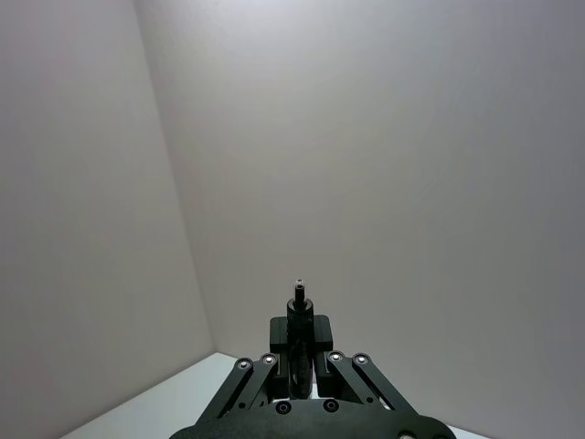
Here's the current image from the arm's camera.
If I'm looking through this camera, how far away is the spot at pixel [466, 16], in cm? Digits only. 41.3
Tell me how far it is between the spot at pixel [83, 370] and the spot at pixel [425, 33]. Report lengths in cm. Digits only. 88.1
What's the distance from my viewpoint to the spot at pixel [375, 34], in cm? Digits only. 49.1
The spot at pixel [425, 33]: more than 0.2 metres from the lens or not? Yep.
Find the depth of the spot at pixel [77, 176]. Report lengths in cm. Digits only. 75.0
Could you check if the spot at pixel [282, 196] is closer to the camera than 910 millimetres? Yep.
